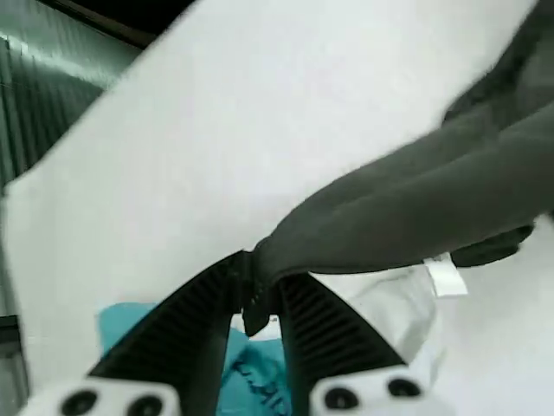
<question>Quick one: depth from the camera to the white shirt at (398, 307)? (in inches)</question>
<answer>10.3 inches</answer>
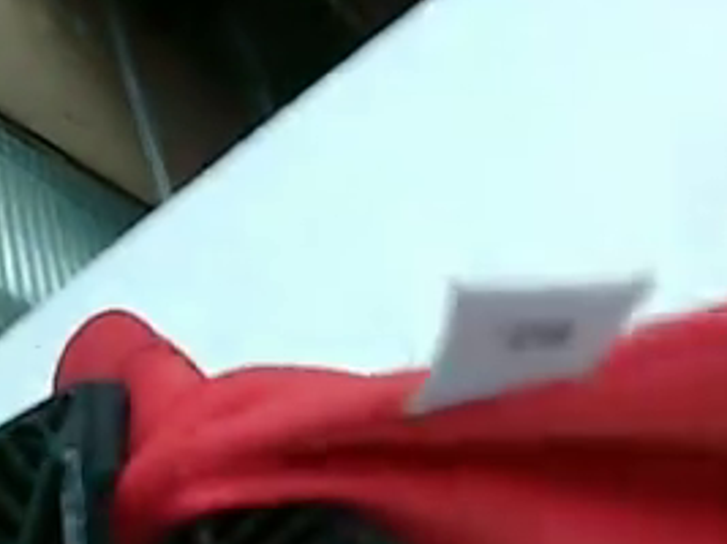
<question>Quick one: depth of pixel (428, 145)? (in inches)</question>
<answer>22.1 inches</answer>
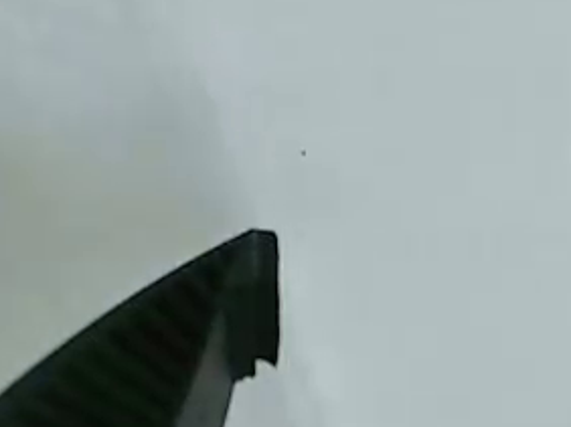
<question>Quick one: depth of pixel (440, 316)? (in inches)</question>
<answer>9.2 inches</answer>
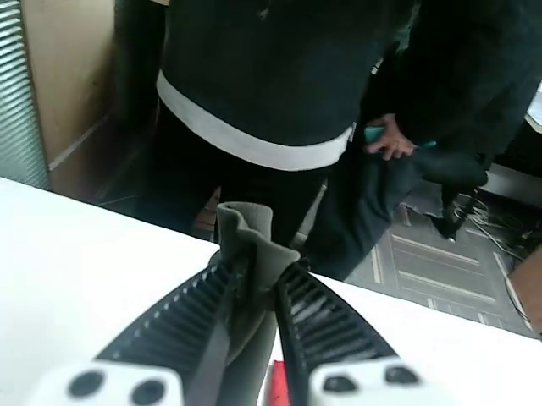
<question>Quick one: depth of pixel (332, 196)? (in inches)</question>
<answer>41.9 inches</answer>
